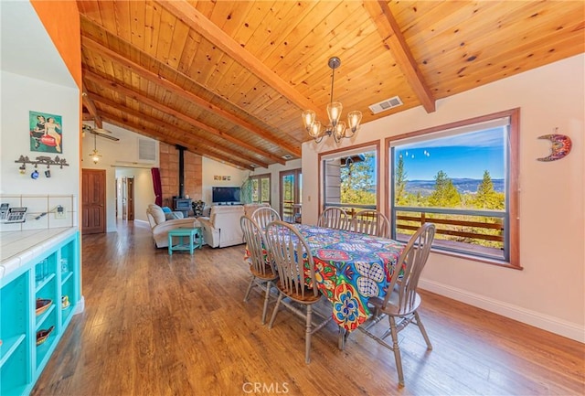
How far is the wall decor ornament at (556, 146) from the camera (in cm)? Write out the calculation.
Opposite edges: (537, 139), (570, 139)
Actual size: about 29.1 cm
Apparent size = 570 - 537 = 33 px
Focal length: about 210 px
Depth = focal length * actual size / apparent size = 210 * 29.1 / 33 = 185.2 cm
